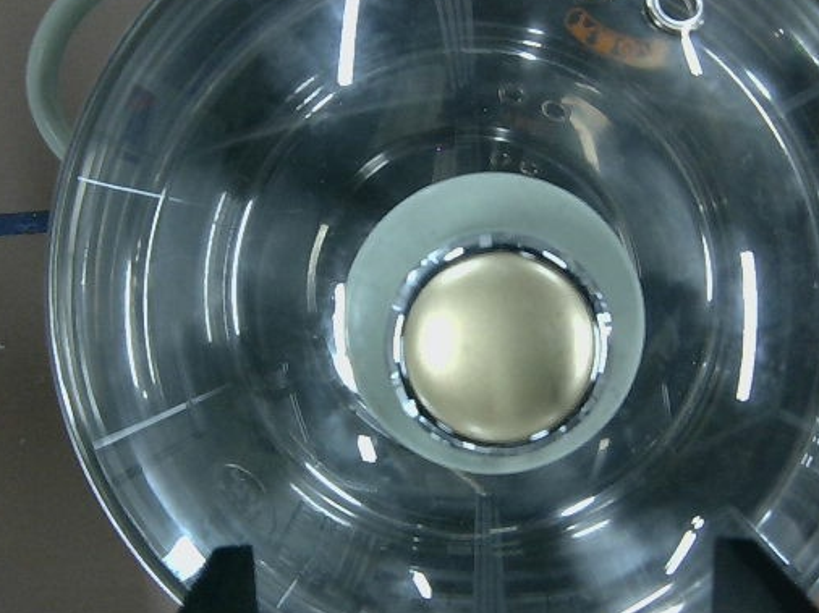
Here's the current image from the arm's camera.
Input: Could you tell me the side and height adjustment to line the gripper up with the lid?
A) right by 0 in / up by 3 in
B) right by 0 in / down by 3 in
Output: A
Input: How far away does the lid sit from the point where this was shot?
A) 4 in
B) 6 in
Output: B
